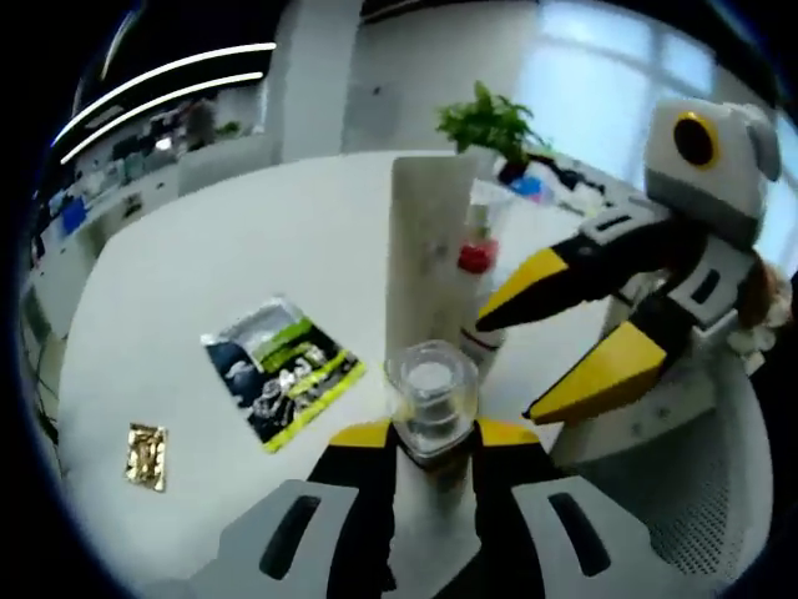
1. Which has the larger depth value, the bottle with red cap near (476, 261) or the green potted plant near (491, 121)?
the green potted plant
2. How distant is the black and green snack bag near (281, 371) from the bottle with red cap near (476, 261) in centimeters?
19.2 cm
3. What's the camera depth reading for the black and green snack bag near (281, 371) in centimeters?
21.2 cm
